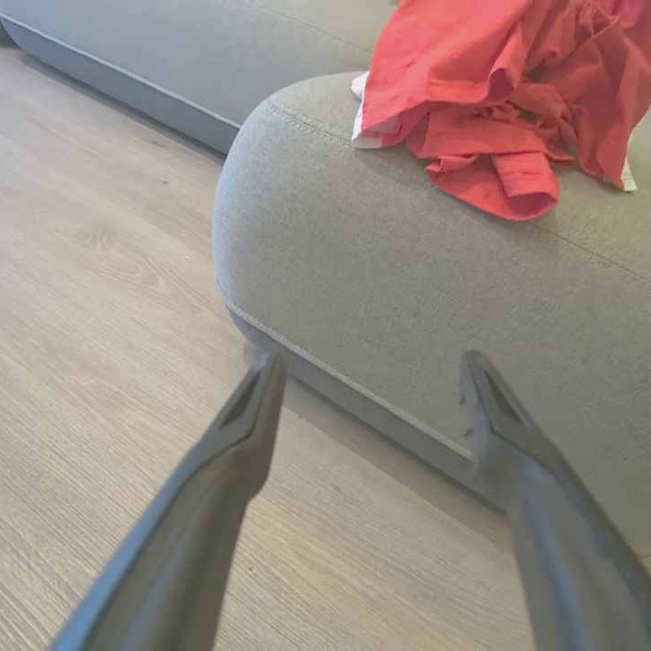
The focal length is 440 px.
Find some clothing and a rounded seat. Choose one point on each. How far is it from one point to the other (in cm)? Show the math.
Clothing: at (505, 89), depth ≈ 32.2 cm
Rounded seat: at (533, 316), depth ≈ 34.6 cm
Difference in the image plane ≈ 16.9 cm
Depth difference = 34.6 - 32.2 = 2.4 cm
Straight-line distance = √(difference in the image plane² + depth difference²) = √(16.9² + 2.4²) = 17.1 cm
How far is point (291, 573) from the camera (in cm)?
42.0
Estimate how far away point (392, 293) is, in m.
0.390
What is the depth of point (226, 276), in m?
0.491
